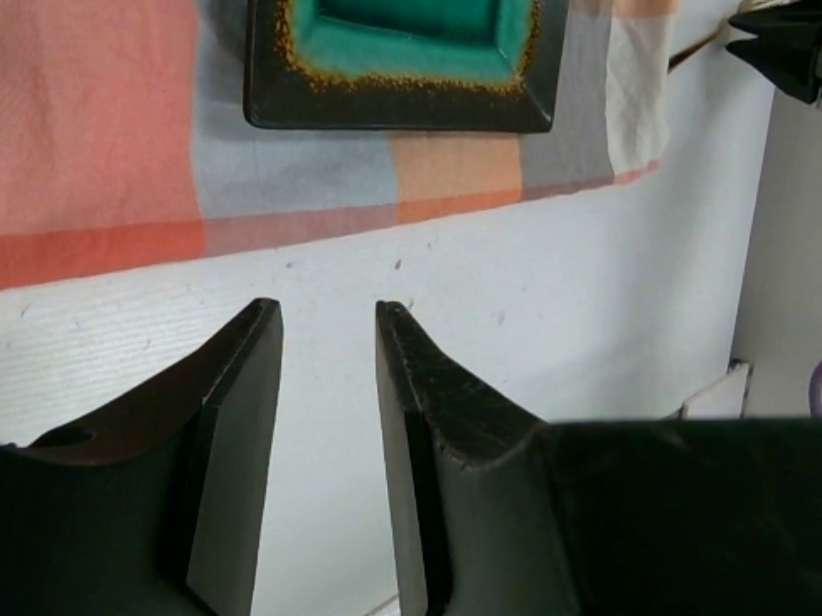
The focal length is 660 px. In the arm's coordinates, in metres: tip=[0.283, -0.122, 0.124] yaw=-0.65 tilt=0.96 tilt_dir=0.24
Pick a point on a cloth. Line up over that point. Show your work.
Cloth: at (32, 122)
Going straight down, the gripper lands at: (128, 242)
Offset right in the picture ~ -0.028 m
Offset up in the picture ~ 0.042 m
Picture right, in the arm's axes = (cos(yaw), sin(yaw)) = (cos(-0.65), sin(-0.65)) = (0.796, -0.605)
Picture up, in the arm's axes = (-sin(yaw), cos(yaw)) = (0.605, 0.796)
Move = offset right * picture right + offset up * picture up = -0.028 * (0.796, -0.605) + 0.042 * (0.605, 0.796) = (0.003, 0.050) m
Goal = tip + move = (0.283, -0.122) + (0.003, 0.050) = (0.286, -0.072) m
Distance to move = sqrt(0.003**2 + 0.050**2) = 0.050 m
Lined up already (within 0.02 m)? 0.050 >= 0.02, so no
